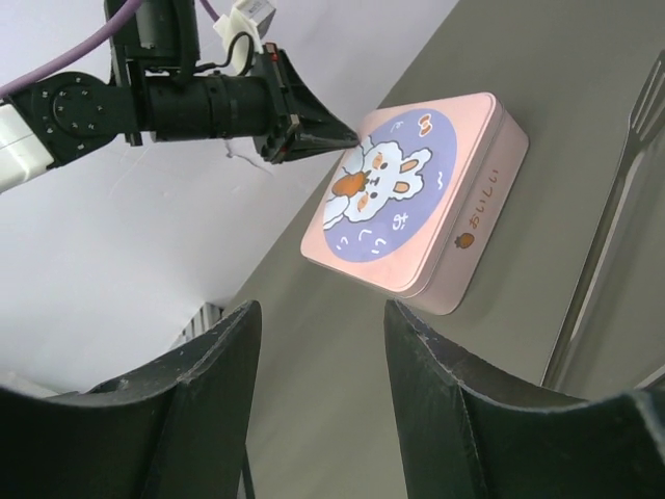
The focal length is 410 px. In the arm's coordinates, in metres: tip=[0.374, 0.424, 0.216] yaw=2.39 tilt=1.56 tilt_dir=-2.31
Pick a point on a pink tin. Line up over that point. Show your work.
Pink tin: pixel (405, 218)
Spot straight below the gripper: (541, 423)
Offset right in the picture ≈ -0.036 m
Offset up in the picture ≈ 0.159 m
Picture right, in the arm's axes = (cos(yaw), sin(yaw)) = (cos(2.39), sin(2.39)) = (-0.731, 0.683)
Picture up, in the arm's axes = (-sin(yaw), cos(yaw)) = (-0.683, -0.731)
Move = offset right × picture right + offset up × picture up = -0.036 × (-0.731, 0.683) + 0.159 × (-0.683, -0.731) = (-0.082, -0.141) m
Target = tip + move = (0.374, 0.424) + (-0.082, -0.141) = (0.292, 0.283) m
Distance to move = √((-0.082)² + (-0.141)²) = 0.163 m
Lined up before moving (within 0.02 m)? 0.163 ≥ 0.02, so no
